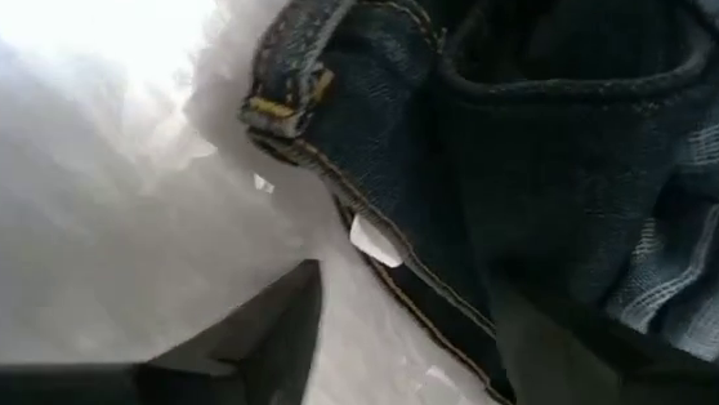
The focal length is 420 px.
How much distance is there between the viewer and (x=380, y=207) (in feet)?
0.303

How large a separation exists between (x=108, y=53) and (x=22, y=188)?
29 mm

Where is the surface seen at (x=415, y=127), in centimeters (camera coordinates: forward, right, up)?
(9.4, 1.3, 1.7)

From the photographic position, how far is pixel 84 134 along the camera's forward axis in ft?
0.261

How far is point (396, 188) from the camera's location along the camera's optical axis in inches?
3.71

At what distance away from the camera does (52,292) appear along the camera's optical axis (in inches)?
3.20

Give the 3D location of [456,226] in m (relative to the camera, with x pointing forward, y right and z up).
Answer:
(0.097, 0.023, -0.006)

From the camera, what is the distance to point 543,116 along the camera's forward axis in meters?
0.079

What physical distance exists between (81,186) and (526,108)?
3.44 inches

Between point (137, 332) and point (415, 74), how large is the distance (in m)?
0.084

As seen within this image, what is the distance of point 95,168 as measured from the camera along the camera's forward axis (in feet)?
0.269

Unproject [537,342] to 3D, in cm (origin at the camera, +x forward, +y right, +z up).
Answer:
(7.9, 3.5, -2.7)

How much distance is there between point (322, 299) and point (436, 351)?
0.045 m

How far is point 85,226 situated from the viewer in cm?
8.3

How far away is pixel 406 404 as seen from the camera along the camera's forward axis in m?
0.127

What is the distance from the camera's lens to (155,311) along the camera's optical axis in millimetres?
94

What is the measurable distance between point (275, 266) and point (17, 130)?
60mm
